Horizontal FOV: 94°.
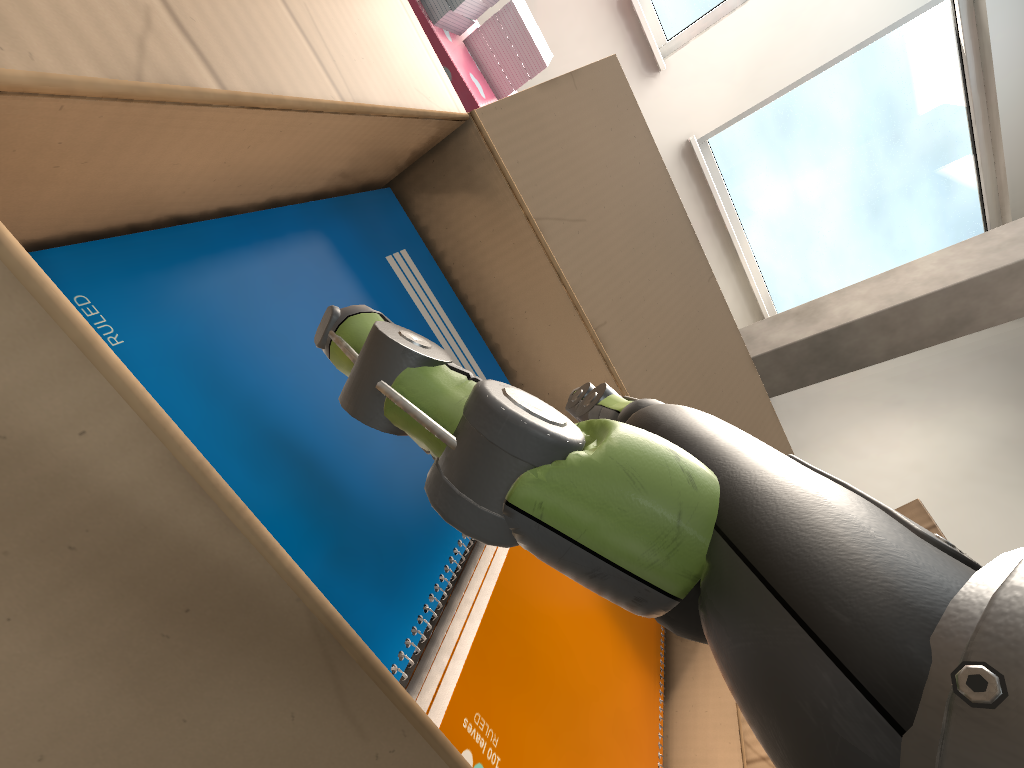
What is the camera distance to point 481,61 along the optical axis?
1507mm

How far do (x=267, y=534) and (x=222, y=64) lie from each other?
14.6 cm

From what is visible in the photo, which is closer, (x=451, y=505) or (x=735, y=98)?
(x=451, y=505)

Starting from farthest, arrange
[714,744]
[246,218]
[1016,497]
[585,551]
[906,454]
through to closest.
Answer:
[906,454], [1016,497], [714,744], [246,218], [585,551]

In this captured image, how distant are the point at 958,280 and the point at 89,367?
2.663 meters

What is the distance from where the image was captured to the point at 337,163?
0.255 metres

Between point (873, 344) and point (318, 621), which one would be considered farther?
point (873, 344)

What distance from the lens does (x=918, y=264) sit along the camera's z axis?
211.3cm

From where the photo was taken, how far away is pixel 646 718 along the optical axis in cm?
34.4

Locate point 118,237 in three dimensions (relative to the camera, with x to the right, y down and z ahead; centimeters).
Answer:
(-14.9, -5.6, 18.0)

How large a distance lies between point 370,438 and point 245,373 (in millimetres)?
69

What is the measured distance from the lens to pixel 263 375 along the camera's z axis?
0.210 metres

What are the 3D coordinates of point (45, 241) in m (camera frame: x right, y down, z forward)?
(-0.158, -0.048, 0.161)

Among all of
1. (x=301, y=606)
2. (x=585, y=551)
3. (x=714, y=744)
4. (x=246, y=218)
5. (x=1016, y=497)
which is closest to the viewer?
(x=585, y=551)

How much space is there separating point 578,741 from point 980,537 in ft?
8.617

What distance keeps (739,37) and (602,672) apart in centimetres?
277.6

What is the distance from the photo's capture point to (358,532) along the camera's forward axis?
222 mm

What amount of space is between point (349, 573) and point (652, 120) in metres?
2.783

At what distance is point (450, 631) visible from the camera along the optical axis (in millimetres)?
244

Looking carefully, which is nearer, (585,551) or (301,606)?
(585,551)

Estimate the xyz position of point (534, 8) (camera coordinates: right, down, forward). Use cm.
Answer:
(10.7, -178.5, 226.4)

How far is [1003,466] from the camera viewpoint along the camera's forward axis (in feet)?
7.021

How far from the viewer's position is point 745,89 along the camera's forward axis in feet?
7.570
